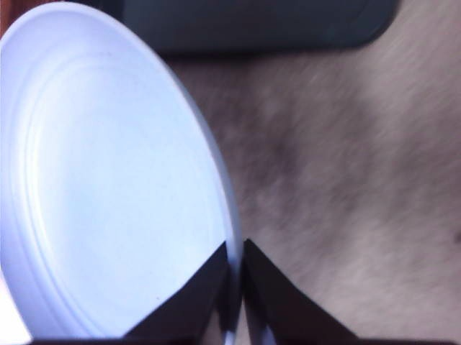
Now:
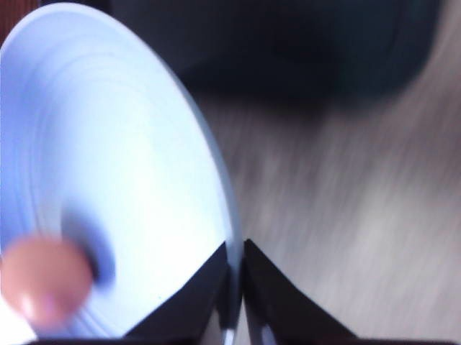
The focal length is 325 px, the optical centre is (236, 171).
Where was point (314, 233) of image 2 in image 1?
[310, 162]
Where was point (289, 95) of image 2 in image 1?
[291, 39]
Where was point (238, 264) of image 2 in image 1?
on the gripper
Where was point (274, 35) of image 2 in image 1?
out of view
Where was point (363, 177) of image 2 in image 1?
[354, 103]
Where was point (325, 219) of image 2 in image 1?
[320, 147]
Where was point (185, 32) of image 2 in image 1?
[201, 0]
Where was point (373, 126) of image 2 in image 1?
[362, 58]
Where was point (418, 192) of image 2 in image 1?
[402, 108]
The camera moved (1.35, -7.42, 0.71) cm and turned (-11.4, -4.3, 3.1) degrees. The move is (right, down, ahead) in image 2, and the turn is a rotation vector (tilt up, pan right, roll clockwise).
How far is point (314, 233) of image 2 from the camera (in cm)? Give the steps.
Same point in image 1: (310, 162)
Lens distortion: small
Without the rotation = (310, 162) rotated by (11.4, 4.3, -3.1) degrees = (336, 90)
Disparity in y = 90 - 233 = -143 px
Pixels from centre = 90 - 171 = -81 px
Depth = (focal length * move down - pixels from centre * move ahead) / disparity = (325 * (-7.42) - (-81) * 0.71) / (-143) = (-2411.5 - (-57.51)) / (-143) = -2353.99 / (-143) = 16.5 cm
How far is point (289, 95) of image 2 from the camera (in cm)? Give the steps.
Same point in image 1: (291, 39)
Lens distortion: small
Without the rotation = (291, 39) rotated by (11.4, 4.3, -3.1) degrees = (314, -51)
Disparity in y = -51 - 95 = -146 px
Pixels from centre = -51 - 171 = -222 px
Depth = (focal length * move down - pixels from centre * move ahead) / disparity = (325 * (-7.42) - (-222) * 0.71) / (-146) = (-2411.5 - (-157.62)) / (-146) = -2253.88 / (-146) = 15.4 cm
